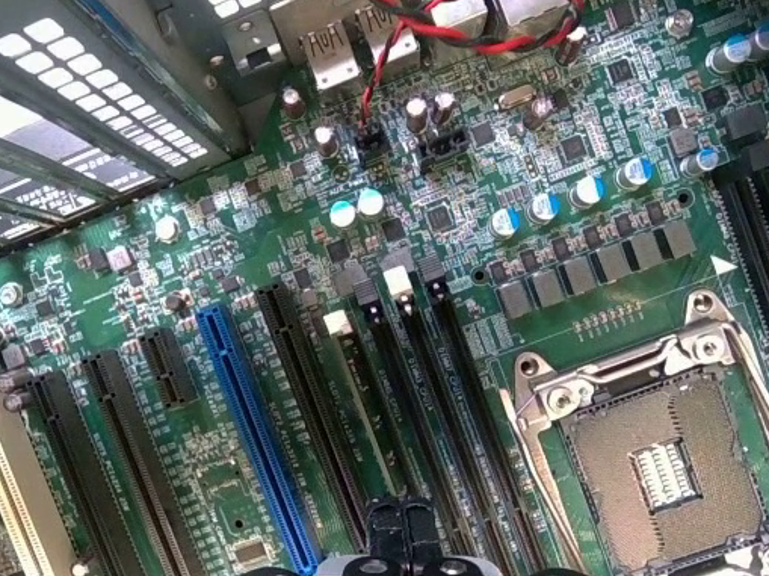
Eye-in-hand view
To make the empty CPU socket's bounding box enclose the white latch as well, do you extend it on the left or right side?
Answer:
left
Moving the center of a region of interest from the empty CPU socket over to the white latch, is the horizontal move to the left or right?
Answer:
left
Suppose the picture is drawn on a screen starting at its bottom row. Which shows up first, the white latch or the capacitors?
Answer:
the white latch
